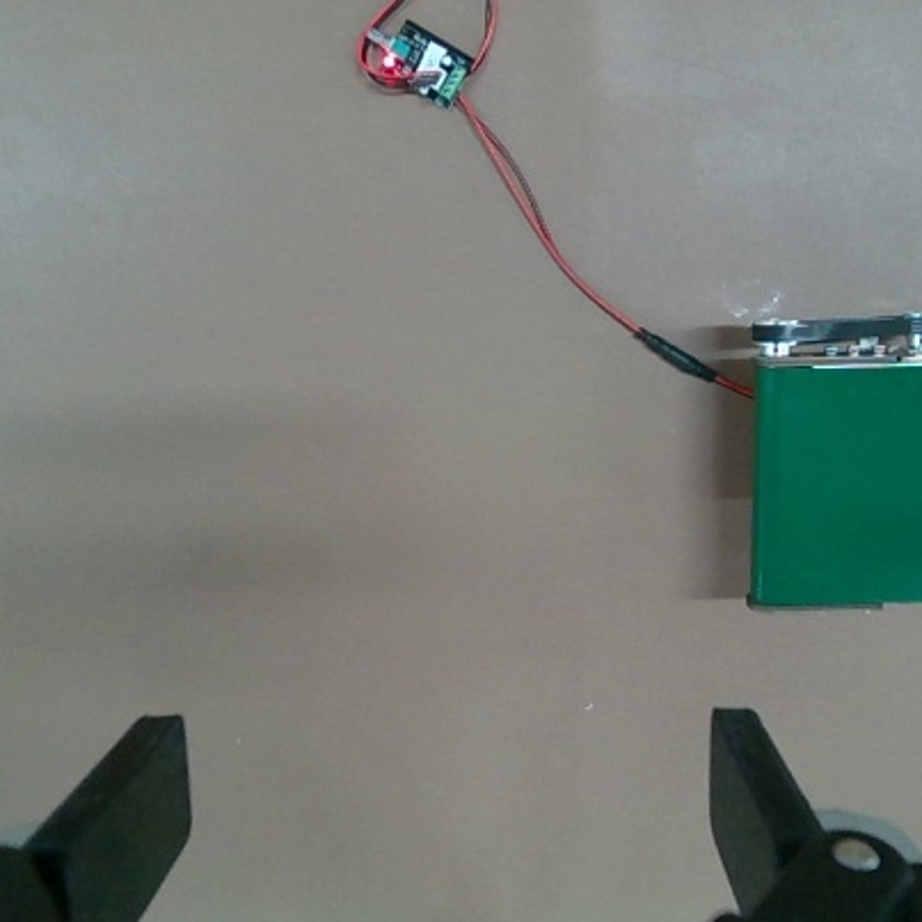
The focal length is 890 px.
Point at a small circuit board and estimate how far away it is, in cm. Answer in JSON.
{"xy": [428, 56], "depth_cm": 54.6}
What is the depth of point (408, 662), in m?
0.624
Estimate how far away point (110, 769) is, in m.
0.129
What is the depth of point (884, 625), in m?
0.623
